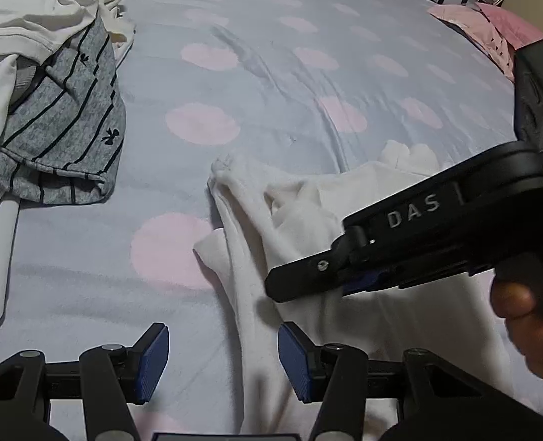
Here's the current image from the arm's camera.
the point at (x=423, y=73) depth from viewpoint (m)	0.658
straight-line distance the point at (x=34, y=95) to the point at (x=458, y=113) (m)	0.632
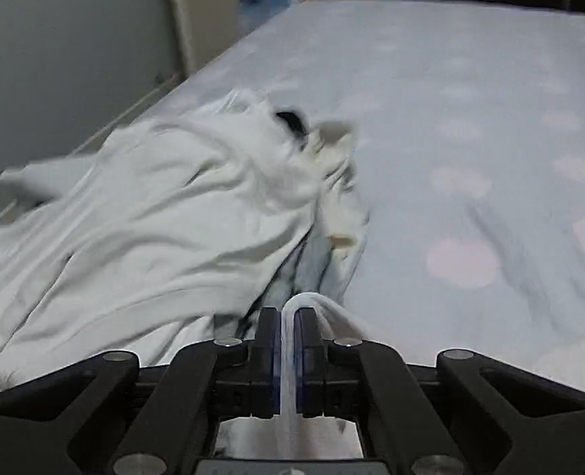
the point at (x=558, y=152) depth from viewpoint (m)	0.624
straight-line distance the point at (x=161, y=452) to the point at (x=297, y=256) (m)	0.367
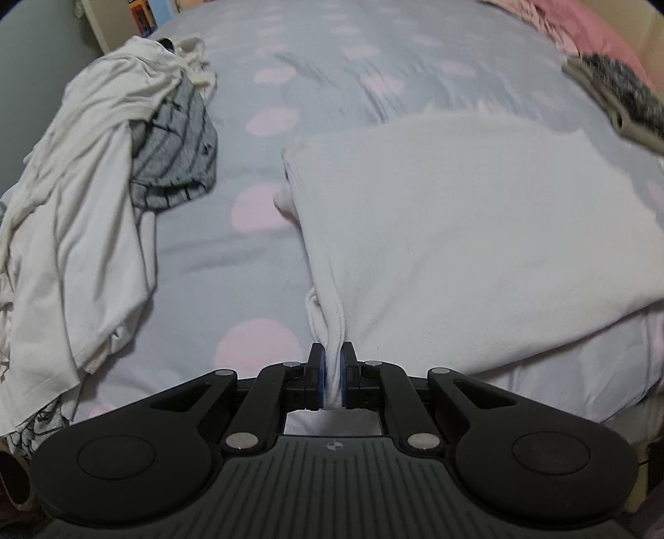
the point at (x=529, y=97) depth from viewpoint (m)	0.398
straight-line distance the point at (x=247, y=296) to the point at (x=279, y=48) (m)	0.528
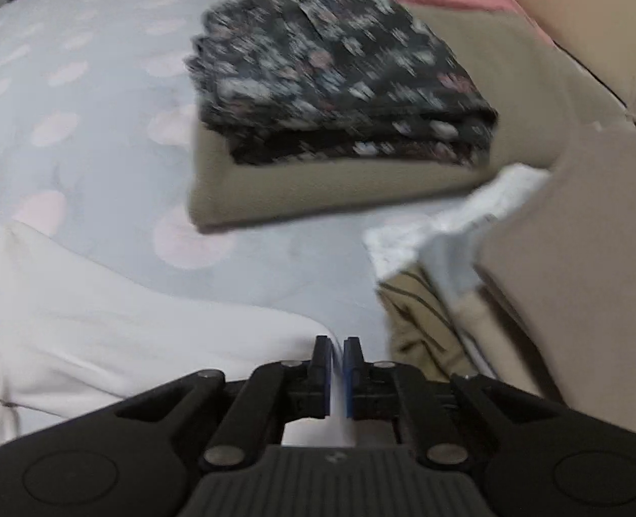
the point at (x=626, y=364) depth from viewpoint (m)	0.099
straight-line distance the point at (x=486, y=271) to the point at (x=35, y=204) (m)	0.404
